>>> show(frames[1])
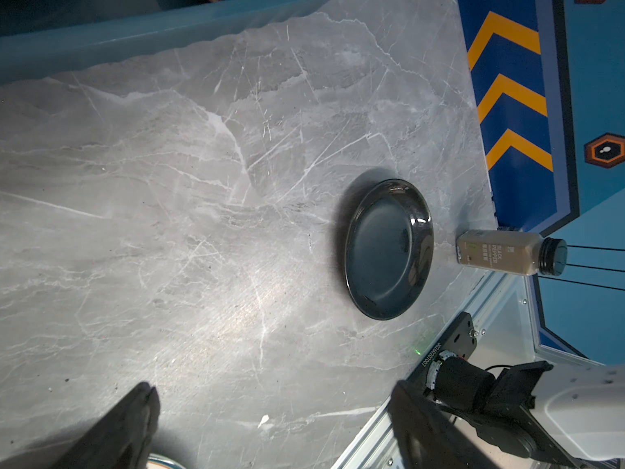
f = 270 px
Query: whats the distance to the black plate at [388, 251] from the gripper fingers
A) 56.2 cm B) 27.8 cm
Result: B) 27.8 cm
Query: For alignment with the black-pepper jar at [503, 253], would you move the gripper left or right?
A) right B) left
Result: A) right
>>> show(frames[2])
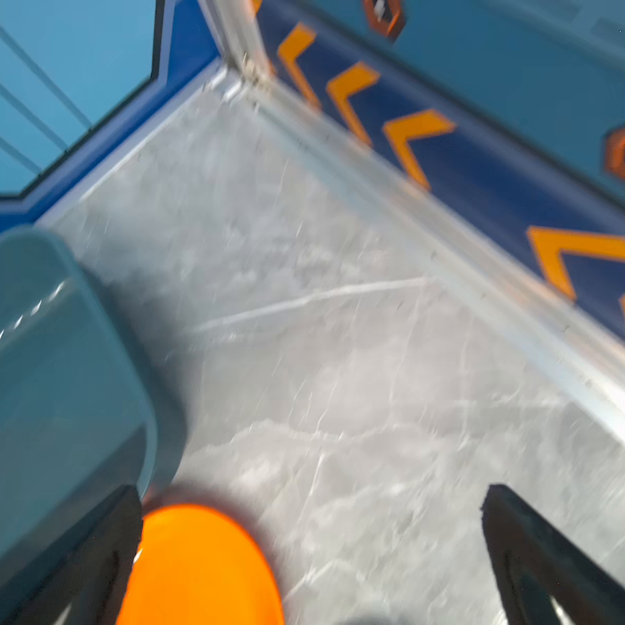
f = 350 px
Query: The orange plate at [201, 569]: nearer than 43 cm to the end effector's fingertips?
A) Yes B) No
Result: A) Yes
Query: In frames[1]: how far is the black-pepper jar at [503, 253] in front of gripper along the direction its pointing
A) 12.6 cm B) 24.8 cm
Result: B) 24.8 cm
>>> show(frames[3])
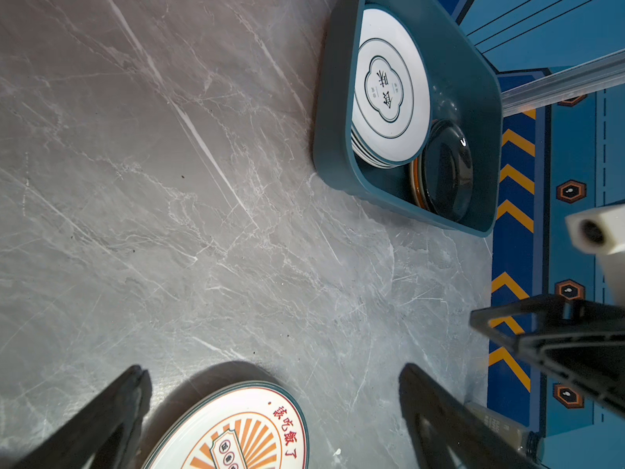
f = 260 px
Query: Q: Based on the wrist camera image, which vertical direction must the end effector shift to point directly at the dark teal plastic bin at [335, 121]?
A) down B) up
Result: B) up
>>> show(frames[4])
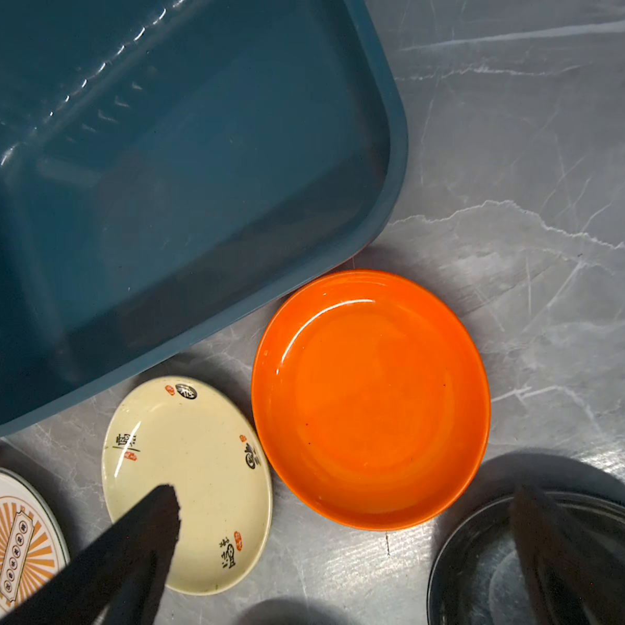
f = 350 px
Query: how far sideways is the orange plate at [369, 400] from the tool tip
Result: 2.0 cm right
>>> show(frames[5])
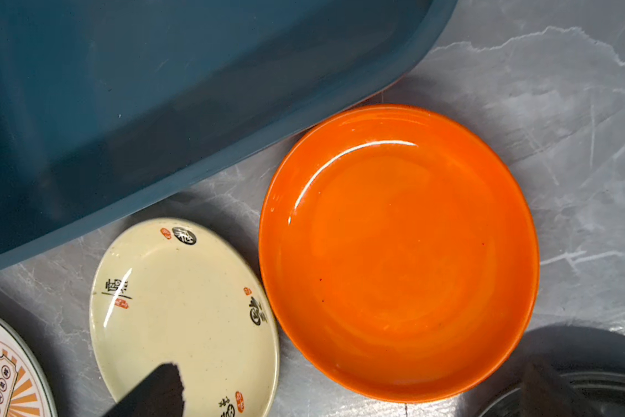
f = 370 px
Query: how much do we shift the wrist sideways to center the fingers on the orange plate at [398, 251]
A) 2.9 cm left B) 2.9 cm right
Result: B) 2.9 cm right
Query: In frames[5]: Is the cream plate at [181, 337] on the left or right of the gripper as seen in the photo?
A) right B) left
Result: B) left
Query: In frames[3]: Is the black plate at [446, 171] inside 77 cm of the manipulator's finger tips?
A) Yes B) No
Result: A) Yes
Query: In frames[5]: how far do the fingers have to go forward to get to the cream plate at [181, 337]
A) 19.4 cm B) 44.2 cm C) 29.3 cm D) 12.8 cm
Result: D) 12.8 cm
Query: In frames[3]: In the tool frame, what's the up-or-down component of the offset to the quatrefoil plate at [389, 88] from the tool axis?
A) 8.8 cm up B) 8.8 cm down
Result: A) 8.8 cm up
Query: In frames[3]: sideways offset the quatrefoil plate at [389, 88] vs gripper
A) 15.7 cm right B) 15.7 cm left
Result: A) 15.7 cm right
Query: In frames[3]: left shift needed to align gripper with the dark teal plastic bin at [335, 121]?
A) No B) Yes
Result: A) No
